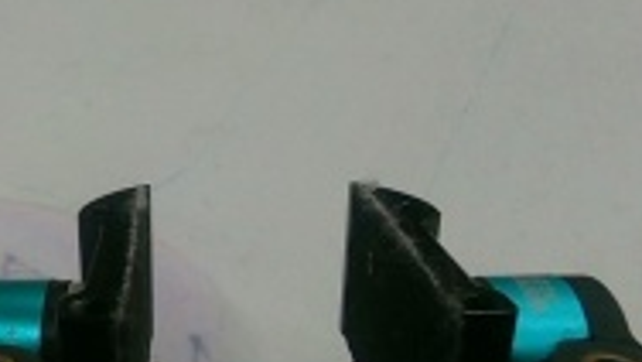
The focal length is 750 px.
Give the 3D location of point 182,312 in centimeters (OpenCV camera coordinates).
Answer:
(-3.8, 3.6, 20.1)

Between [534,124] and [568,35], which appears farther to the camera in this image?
[568,35]

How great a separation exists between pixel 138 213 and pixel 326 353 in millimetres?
113

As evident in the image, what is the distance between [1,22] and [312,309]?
186mm

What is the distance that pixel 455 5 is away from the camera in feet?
1.010

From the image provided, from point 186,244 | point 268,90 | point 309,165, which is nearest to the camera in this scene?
point 186,244

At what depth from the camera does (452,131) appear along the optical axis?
0.257 m

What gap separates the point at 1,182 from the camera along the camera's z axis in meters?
0.231

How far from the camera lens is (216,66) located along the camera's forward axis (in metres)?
0.277

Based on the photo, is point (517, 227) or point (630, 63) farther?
point (630, 63)

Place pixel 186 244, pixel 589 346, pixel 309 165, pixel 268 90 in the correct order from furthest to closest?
1. pixel 268 90
2. pixel 309 165
3. pixel 186 244
4. pixel 589 346

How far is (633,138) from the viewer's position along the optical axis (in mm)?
260

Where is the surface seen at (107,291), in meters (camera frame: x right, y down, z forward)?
(-0.023, 0.012, 0.076)

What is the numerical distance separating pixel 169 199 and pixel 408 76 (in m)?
0.099

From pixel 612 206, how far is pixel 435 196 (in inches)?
1.98

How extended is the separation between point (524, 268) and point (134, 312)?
0.521ft

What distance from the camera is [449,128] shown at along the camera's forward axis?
0.847 feet

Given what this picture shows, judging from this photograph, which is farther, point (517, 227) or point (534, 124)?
point (534, 124)

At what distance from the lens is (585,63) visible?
28.6 centimetres

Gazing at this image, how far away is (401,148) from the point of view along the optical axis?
250 millimetres

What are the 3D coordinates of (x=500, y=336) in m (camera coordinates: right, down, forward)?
(0.017, 0.015, 0.077)

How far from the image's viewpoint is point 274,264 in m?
0.215

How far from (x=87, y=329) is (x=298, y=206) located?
0.160m
